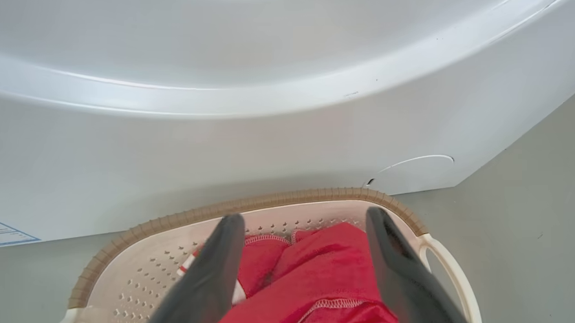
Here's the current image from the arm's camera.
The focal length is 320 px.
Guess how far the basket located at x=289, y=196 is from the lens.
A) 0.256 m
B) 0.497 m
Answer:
A)
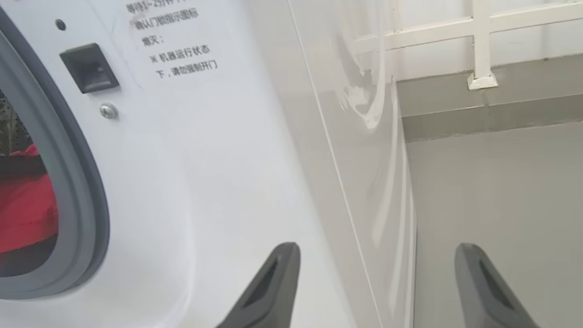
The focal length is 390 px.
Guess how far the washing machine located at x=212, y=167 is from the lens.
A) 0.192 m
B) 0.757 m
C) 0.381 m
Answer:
A)
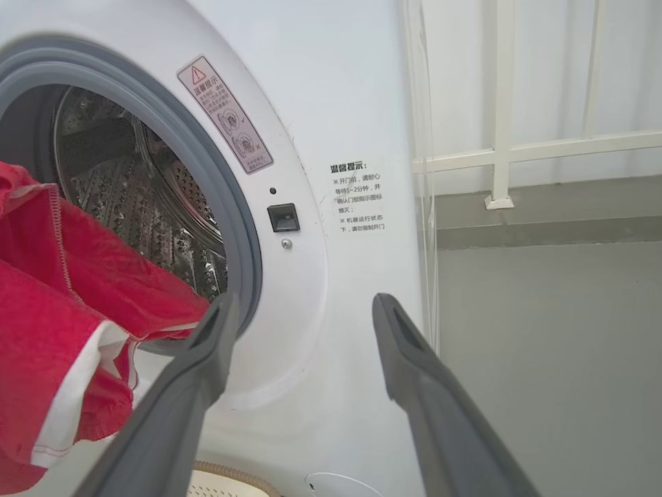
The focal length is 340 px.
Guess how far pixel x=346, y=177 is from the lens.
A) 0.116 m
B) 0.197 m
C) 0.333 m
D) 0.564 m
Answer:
B)
